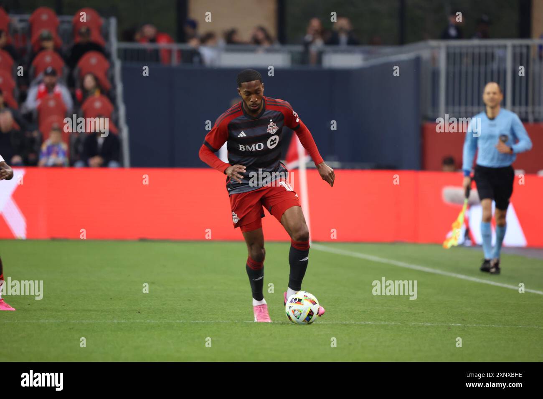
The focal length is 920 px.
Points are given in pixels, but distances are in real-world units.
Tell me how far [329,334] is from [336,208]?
29.0ft

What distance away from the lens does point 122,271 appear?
12.3 metres

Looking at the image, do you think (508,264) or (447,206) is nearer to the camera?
(508,264)

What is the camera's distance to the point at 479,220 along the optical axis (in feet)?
53.8

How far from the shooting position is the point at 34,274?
11734 millimetres

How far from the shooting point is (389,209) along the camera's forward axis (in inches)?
659

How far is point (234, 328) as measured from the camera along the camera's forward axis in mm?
8180

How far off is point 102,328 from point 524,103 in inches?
557

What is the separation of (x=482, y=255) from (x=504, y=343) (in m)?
7.42

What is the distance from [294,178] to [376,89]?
6201mm

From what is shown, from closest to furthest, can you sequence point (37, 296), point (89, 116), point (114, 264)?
point (37, 296)
point (114, 264)
point (89, 116)

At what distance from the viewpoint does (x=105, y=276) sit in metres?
11.7

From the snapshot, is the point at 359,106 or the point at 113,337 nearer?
the point at 113,337

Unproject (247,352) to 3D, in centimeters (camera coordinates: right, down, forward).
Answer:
(-18, 118, 714)

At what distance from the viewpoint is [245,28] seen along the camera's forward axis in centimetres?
2655

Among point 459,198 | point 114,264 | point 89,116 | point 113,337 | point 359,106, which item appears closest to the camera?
point 113,337

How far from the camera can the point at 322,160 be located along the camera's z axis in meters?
8.57

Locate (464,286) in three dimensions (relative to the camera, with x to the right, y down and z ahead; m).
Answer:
(2.36, 1.07, 11.32)

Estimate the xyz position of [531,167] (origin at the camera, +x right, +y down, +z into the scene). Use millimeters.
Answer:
(5586, -695, 19844)

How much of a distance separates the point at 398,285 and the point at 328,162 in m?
10.5

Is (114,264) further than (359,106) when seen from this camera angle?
No

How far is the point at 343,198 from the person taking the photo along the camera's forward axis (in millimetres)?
16734

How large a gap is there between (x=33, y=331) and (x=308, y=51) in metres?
17.0
